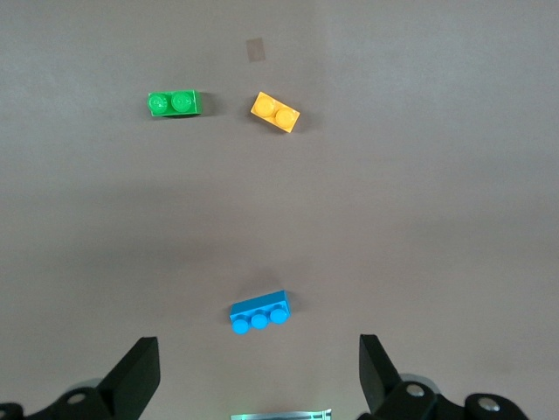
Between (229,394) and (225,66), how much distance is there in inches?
22.46

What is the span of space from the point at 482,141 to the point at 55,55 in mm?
644

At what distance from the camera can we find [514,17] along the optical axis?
1.574 ft

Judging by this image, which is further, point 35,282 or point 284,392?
point 284,392

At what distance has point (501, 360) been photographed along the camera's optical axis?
629mm

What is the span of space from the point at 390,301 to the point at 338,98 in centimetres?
35.2

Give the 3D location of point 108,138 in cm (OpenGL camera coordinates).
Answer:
(-26.1, 11.3, -50.6)

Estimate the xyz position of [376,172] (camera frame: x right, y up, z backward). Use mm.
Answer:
(147, 64, -531)

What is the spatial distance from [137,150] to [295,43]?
0.282 metres

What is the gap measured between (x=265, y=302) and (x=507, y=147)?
45.5 cm

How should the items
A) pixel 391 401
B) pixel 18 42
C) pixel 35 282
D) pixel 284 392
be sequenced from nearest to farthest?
pixel 391 401, pixel 18 42, pixel 35 282, pixel 284 392

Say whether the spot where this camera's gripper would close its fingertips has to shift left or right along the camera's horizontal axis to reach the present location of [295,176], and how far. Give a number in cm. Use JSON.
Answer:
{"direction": "right", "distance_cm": 3.1}

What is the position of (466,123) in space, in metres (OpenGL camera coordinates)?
(0.283, 0.138, -0.515)

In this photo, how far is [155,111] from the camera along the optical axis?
45.2 centimetres

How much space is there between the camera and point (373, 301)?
589 mm

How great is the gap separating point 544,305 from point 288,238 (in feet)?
1.567

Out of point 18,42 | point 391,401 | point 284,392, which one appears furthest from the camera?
point 284,392

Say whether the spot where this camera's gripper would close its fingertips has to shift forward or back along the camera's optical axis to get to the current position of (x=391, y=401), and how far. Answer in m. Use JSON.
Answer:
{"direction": "back", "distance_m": 0.062}

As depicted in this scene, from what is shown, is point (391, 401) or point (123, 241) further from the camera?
point (123, 241)

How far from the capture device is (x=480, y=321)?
60.5cm

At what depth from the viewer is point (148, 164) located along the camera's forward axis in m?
0.518

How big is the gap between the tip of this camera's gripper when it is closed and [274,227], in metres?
0.387

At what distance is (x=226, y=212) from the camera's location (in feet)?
1.773

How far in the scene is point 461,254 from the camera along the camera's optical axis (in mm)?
570

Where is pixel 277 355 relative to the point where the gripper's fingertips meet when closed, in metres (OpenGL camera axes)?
(0.001, -0.195, -0.448)

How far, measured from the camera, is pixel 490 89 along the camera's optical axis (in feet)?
1.651
